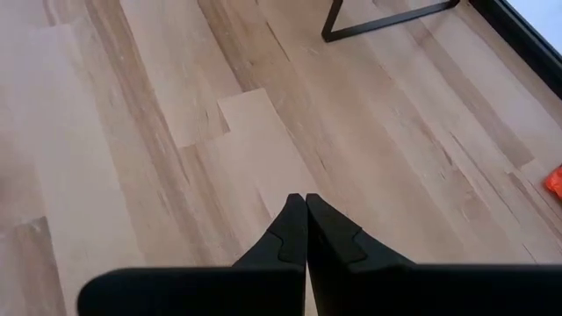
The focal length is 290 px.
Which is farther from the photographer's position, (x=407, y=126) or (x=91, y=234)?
(x=407, y=126)

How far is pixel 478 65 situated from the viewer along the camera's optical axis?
322 millimetres

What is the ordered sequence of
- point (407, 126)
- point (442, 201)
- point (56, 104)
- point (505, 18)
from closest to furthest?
point (56, 104), point (442, 201), point (407, 126), point (505, 18)

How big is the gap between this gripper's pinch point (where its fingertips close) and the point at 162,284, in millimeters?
78

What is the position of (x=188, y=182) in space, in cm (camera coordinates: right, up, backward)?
(-6.7, -1.7, -21.0)

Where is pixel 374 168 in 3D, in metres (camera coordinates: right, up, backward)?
(0.080, -0.009, -0.241)

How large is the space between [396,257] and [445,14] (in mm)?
394

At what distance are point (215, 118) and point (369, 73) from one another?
0.525 ft

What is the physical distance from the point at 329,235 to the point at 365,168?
17.9 centimetres

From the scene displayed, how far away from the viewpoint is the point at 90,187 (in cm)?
19.6

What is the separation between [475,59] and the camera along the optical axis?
325 millimetres

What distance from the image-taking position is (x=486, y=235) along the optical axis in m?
0.234

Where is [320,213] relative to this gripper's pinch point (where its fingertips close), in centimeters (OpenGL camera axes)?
(0.2, 0.2, 2.4)

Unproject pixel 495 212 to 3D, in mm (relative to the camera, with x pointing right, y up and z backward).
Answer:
(187, -47, -245)

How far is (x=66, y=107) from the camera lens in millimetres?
217

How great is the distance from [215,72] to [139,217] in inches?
5.37

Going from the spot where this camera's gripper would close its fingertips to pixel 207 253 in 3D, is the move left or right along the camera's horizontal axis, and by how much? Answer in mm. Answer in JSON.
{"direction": "left", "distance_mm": 59}

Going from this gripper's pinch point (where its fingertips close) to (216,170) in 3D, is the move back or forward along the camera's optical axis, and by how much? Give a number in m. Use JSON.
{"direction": "forward", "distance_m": 0.108}

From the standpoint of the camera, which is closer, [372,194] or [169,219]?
[169,219]

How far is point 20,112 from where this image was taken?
209mm

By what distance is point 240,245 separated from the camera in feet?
0.649

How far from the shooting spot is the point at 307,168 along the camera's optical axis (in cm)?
23.1

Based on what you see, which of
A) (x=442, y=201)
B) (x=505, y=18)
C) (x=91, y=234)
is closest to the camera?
(x=91, y=234)

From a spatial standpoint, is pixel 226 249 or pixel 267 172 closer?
pixel 226 249

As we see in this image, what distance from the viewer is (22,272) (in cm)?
17.0

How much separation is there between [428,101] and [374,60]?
2.68 inches

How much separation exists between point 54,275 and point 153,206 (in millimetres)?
67
